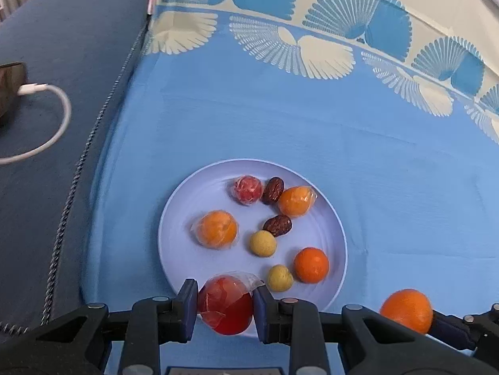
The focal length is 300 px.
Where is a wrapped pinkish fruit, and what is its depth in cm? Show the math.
Location: (247, 189)
Endpoints: (232, 186), (262, 194)
Apparent span = √((262 − 232)² + (194 − 186)²) = 31 px
True span ≈ 3.4 cm
Depth = focal length × true span / apparent span = 300 × 3.4 / 31 = 32.9 cm
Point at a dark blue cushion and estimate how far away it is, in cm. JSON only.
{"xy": [17, 208], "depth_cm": 18.1}
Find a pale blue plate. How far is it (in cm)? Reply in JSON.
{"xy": [180, 204], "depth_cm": 30.3}
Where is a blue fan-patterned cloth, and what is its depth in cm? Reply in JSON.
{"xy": [394, 172], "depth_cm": 39.4}
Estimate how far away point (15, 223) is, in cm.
17.9
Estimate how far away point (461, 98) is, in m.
0.56
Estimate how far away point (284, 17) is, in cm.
49.6
